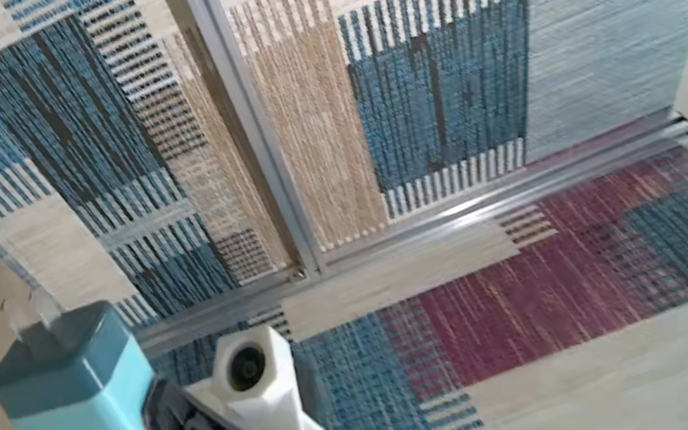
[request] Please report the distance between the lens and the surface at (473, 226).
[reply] approximately 0.981 metres
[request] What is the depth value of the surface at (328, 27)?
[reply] approximately 0.640 metres
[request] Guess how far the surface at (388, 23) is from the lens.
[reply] approximately 0.666 metres
